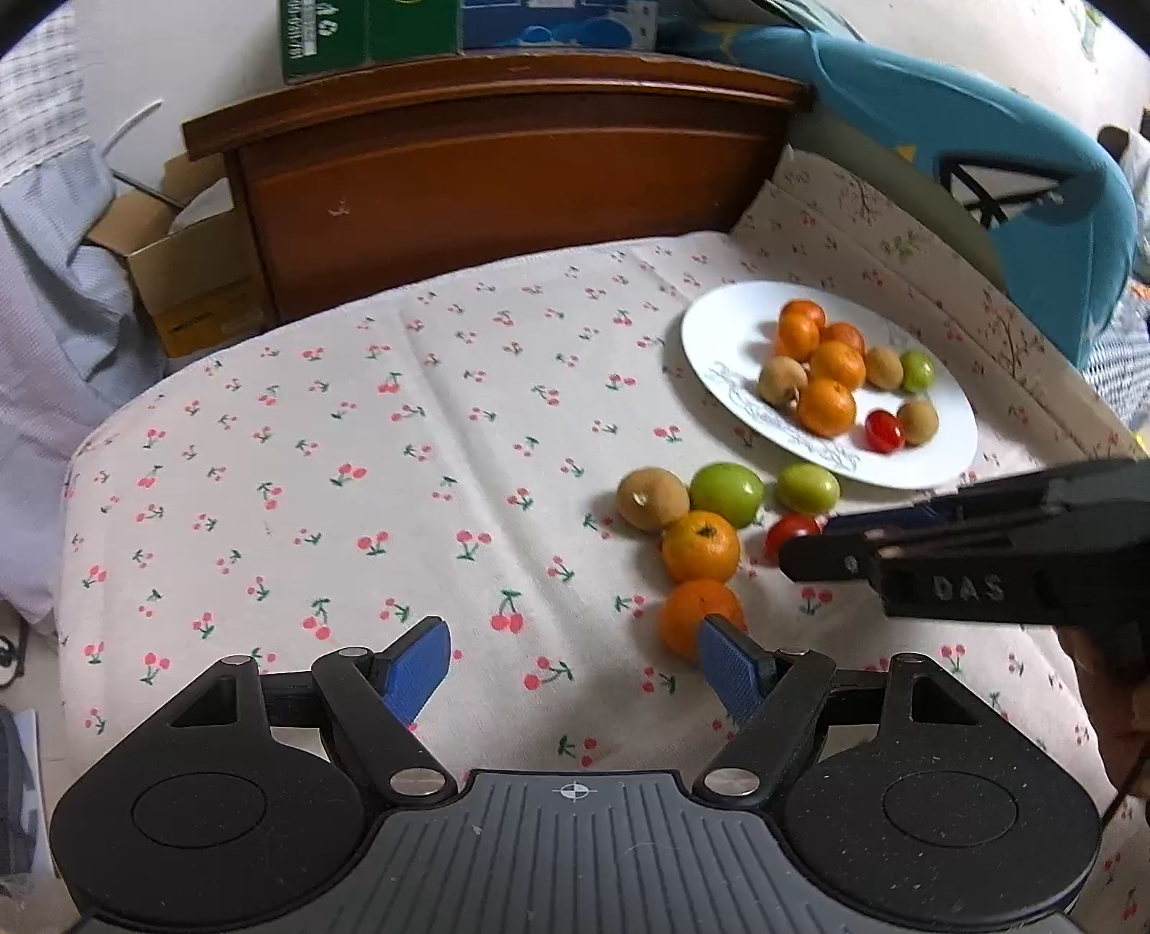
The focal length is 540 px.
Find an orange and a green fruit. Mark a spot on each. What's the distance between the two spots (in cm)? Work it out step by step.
Orange: pixel (692, 601), depth ≈ 18.4 cm
Green fruit: pixel (728, 491), depth ≈ 21.9 cm
Offset in the image plane ≈ 4.6 cm
Depth offset = 21.9 - 18.4 = 3.5 cm
Total distance = sqrt(offset in the image plane^2 + depth offset^2) = sqrt(4.6^2 + 3.5^2) = 5.8 cm
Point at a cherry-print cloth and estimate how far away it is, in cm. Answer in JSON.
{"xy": [393, 458], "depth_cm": 25.1}
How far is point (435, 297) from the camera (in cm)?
34.3
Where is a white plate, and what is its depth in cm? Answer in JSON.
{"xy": [728, 329], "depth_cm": 32.9}
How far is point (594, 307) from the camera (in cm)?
34.5
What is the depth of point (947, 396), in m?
0.299
